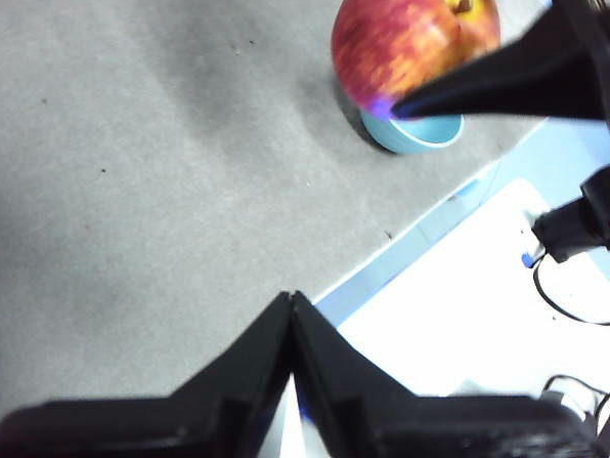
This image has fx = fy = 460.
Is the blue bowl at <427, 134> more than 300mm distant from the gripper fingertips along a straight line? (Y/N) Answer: Y
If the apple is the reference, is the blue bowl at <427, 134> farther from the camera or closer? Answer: Farther
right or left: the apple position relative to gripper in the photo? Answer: Right
